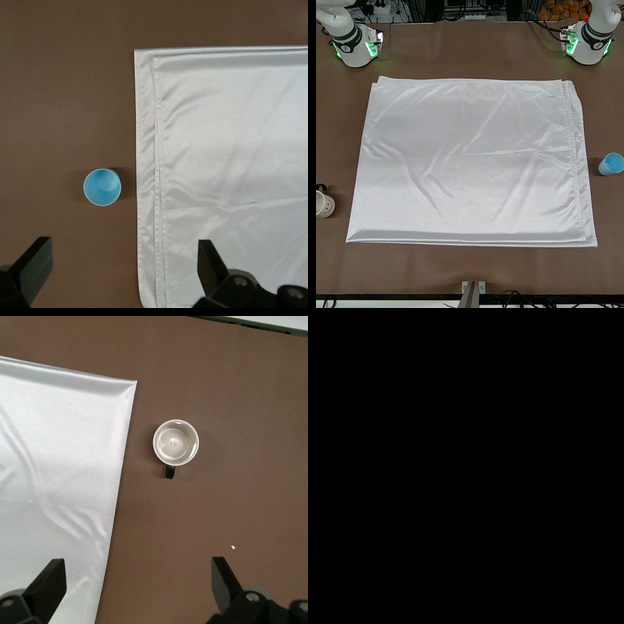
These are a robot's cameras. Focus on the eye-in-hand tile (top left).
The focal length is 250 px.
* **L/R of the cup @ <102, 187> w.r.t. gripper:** left
